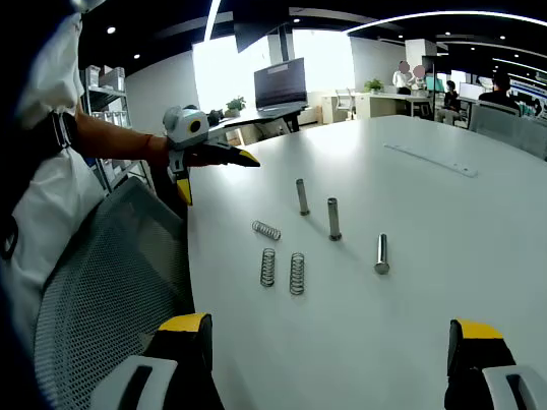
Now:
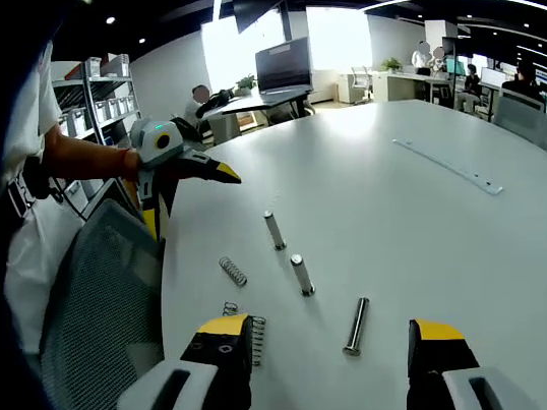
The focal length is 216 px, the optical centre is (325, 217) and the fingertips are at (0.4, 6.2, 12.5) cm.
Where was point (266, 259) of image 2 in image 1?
[294, 222]
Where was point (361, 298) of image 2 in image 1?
[381, 236]
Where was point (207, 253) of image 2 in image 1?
[232, 228]
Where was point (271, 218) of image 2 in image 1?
[301, 183]
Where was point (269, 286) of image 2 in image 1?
[301, 238]
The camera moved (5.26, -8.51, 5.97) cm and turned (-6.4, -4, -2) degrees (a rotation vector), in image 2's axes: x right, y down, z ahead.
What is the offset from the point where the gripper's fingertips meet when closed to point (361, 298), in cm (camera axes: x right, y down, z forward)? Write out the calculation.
Match in image 1: (381, 236)
Lens distortion: small
Corrected for the turn = (381, 236) rotated by (6.4, 4, 2) degrees = (397, 214)
Shift in y = 214 − 298 = -84 px
Pixels from centre = 214 − 217 = -3 px
Depth = (focal length × move down − pixels from centre × move ahead) / shift = (216 × (-8.51) − (-3) × 5.97) / (-84) = (-1838.16 − (-17.91)) / (-84) = -1820.25 / (-84) = 21.7 cm
Right of the camera ≈ 3.9 cm
Down from the camera ≈ 8.6 cm
Offset = (right, down, depth) − fingertips = (3.9, 8.6, 21.7) − (0.4, 6.2, 12.5) = (3.5, 2.4, 9.2) cm
Between the fingers? no
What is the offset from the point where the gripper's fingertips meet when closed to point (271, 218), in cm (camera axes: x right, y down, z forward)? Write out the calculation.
Match in image 1: (301, 183)
Lens distortion: small
Corrected for the turn = (301, 183) rotated by (6.4, 4, 2) degrees = (317, 157)
Shift in y = 157 − 218 = -61 px
Pixels from centre = 157 − 217 = -60 px
Depth = (focal length × move down − pixels from centre × move ahead) / shift = (216 × (-8.51) − (-60) × 5.97) / (-61) = (-1838.16 − (-358.2)) / (-61) = -1479.96 / (-61) = 24.3 cm
Right of the camera = (x − centre x) × depth / focal length = (271 − 325) × 24.3 / 216 = -6.1 cm
Down from the camera = (y − centre y) × depth / focal length = (218 − 217) × 24.3 / 216 = 0.1 cm
Offset = (right, down, depth) − fingertips = (-6.1, 0.1, 24.3) − (0.4, 6.2, 12.5) = (-6.5, -6.1, 11.8) cm
Between the fingers? no
